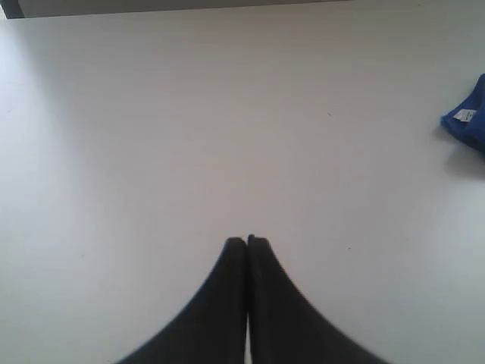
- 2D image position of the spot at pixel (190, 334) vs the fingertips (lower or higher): lower
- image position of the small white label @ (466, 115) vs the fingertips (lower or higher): higher
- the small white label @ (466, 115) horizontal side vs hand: right
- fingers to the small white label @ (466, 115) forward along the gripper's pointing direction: 252 mm
